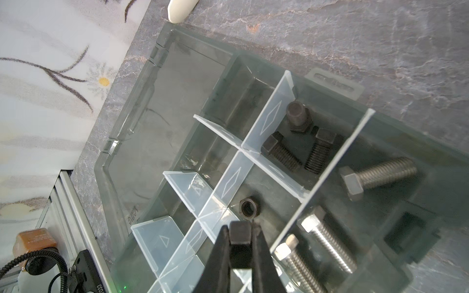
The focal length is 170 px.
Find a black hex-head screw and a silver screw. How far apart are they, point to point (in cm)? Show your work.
Black hex-head screw: at (272, 148), depth ≈ 16.4 cm
Silver screw: at (313, 224), depth ≈ 13.8 cm
Difference across the image ≈ 6.5 cm
Depth difference = 16.4 - 13.8 = 2.6 cm
Total distance = sqrt(difference across the image^2 + depth difference^2) = sqrt(6.5^2 + 2.6^2) = 7.0 cm
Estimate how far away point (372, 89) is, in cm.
15.5
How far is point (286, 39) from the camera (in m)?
0.201
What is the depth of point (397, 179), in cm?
12.7
